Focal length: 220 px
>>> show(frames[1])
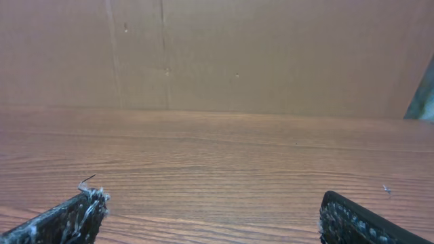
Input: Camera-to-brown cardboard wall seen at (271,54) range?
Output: 56.3cm.
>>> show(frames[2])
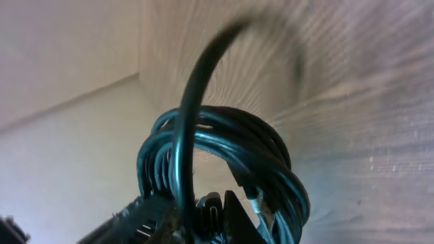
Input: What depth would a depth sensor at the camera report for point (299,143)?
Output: 30.4cm.
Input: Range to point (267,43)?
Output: 26.4cm.
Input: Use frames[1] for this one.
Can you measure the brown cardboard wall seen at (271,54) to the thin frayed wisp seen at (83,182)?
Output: 49.6cm.
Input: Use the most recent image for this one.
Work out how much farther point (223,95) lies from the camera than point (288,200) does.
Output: 29.7cm.
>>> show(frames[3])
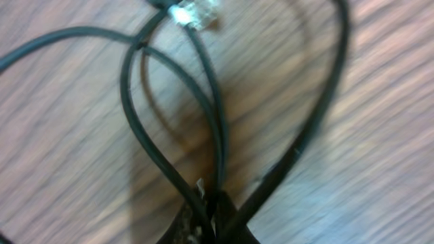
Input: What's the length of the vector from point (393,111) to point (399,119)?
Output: 0.5cm.
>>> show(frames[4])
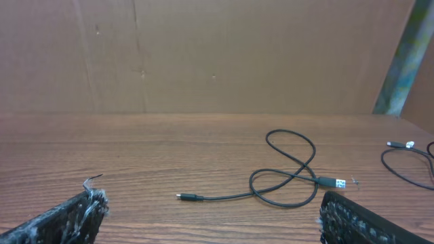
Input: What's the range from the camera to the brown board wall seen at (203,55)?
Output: 57.4cm.
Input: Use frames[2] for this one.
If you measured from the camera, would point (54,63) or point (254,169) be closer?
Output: Point (254,169).
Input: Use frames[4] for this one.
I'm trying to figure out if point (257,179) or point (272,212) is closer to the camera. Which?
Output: Point (272,212).
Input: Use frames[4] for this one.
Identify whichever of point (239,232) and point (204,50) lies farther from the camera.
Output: Point (204,50).
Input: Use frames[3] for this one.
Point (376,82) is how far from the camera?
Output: 9.1cm.
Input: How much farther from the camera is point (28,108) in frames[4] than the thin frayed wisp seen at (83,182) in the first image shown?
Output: 26.1cm.
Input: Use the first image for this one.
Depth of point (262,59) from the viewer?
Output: 57.0cm.
